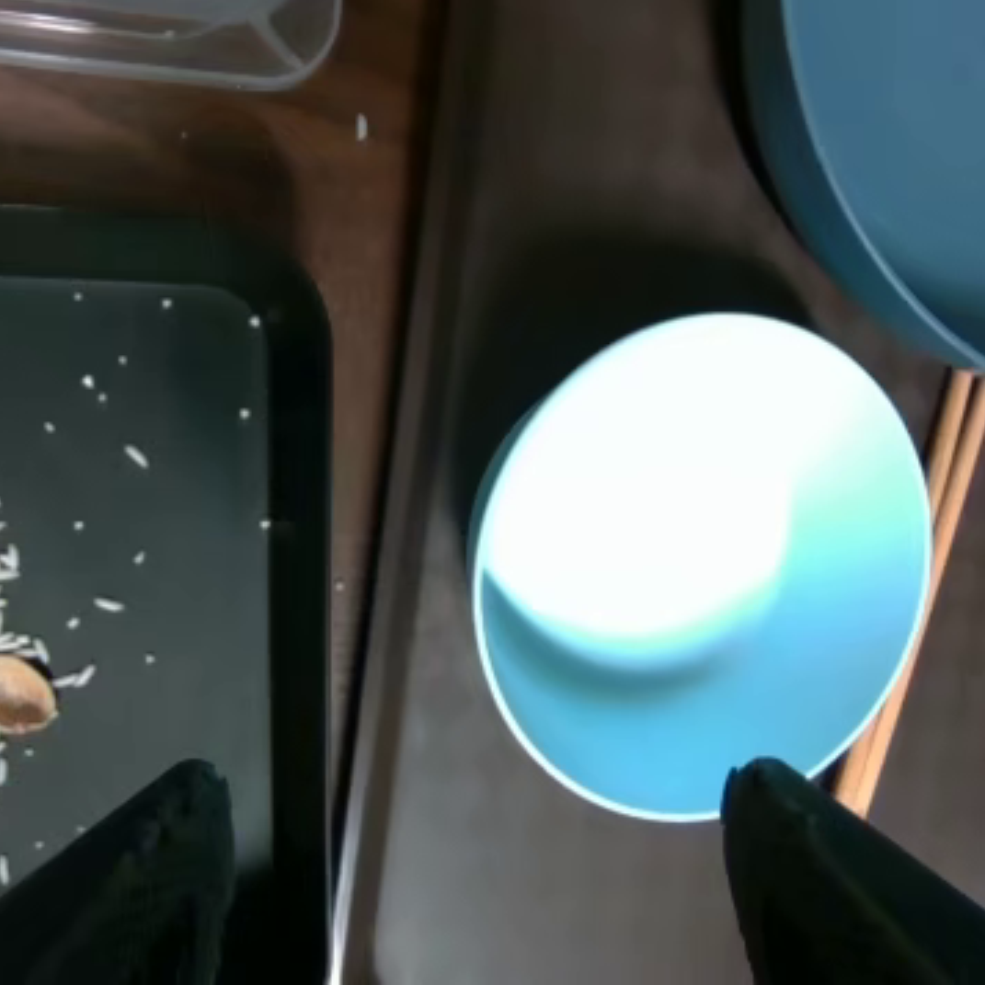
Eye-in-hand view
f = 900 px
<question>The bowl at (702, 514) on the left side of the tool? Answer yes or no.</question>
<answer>No.</answer>
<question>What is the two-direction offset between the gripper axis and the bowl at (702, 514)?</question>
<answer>Right: 6.5 centimetres, down: 4.5 centimetres.</answer>
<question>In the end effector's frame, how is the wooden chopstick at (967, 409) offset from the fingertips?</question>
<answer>Right: 15.3 centimetres, down: 2.7 centimetres, forward: 18.9 centimetres.</answer>
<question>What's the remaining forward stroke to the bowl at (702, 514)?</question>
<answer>Approx. 15.3 centimetres.</answer>
